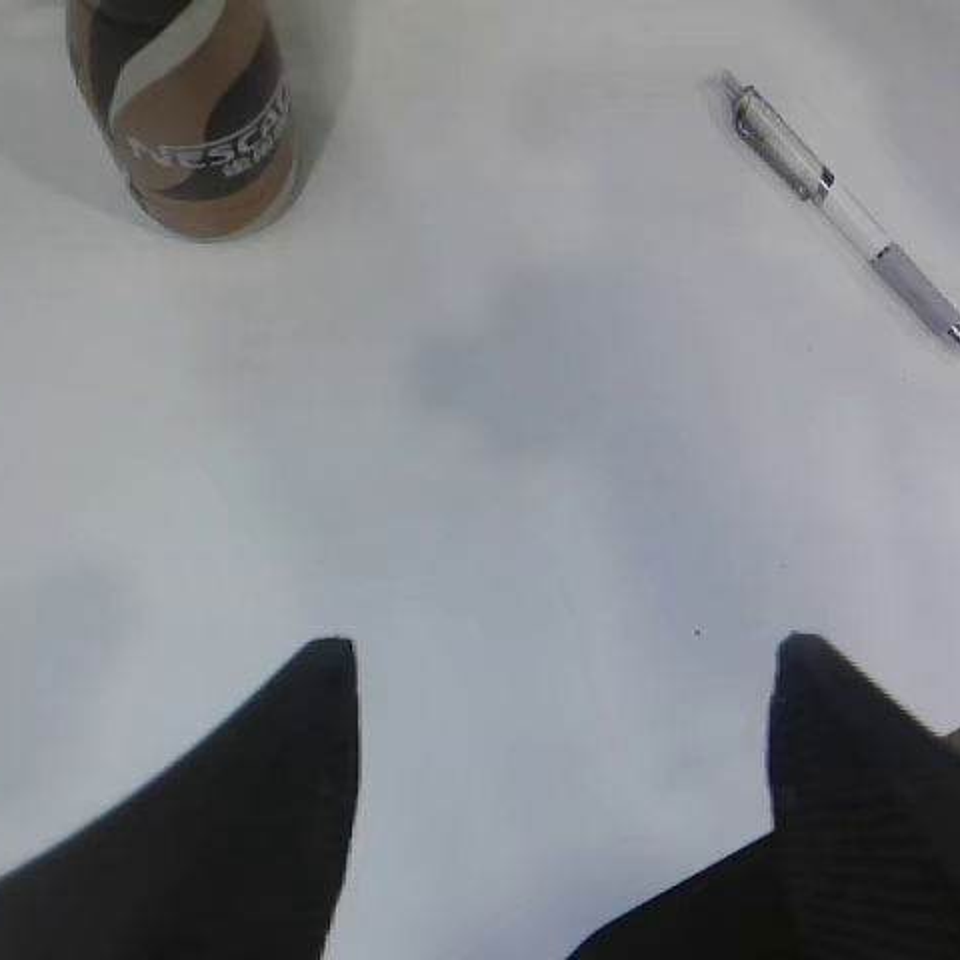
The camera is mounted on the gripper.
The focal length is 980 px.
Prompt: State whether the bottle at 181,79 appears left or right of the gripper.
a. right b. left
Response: b. left

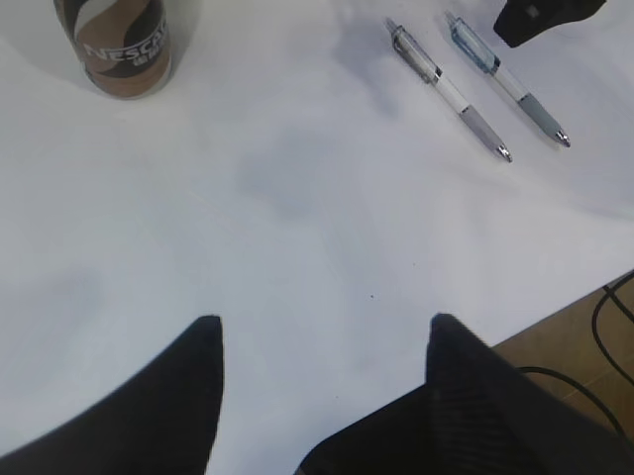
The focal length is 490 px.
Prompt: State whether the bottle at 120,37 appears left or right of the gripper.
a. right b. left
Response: b. left

